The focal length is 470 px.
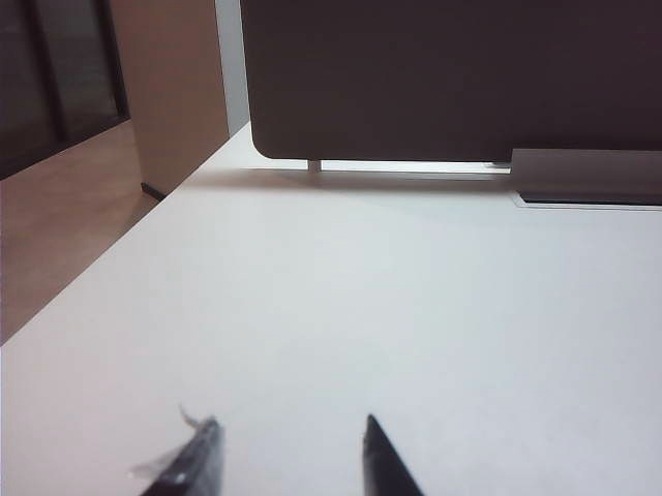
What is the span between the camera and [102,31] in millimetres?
4054

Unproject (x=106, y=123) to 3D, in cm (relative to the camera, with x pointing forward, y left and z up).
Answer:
(417.9, 206.9, 111.4)

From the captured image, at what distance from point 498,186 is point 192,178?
48.6cm

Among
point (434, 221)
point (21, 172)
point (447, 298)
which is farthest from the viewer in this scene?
point (21, 172)

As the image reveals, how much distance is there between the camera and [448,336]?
390mm

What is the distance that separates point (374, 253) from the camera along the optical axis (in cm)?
52.7

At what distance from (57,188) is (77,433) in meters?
3.02

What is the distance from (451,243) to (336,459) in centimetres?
32.6

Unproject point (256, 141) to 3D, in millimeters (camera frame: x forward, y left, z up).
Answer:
(777, 139, 179)

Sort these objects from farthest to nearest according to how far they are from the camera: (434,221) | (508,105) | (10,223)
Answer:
(10,223) → (508,105) → (434,221)

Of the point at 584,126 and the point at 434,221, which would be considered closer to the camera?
the point at 434,221

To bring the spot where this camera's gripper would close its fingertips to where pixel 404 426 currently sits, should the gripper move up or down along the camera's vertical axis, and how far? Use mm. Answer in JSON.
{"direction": "down", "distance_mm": 77}

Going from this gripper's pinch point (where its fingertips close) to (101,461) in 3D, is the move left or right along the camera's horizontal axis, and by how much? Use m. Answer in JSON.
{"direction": "left", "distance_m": 0.133}

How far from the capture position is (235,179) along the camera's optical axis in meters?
0.76

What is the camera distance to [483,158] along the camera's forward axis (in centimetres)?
75.9

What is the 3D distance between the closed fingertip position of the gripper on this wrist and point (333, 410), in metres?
0.23

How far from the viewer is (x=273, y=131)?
0.77 m

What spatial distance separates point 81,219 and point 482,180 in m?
2.30

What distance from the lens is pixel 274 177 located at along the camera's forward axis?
2.534 feet

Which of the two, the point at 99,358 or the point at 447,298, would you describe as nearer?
the point at 99,358

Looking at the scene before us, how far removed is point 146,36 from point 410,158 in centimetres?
183.4

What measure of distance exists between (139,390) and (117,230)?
7.207ft

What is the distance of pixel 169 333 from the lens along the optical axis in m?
0.40

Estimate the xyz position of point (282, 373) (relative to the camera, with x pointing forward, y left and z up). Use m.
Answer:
(0.350, 0.042, -0.093)

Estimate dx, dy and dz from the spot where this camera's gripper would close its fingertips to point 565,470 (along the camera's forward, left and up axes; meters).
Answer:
(0.181, -0.141, -0.092)

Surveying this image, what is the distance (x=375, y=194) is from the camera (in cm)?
69.9

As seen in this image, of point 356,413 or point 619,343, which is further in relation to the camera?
point 619,343
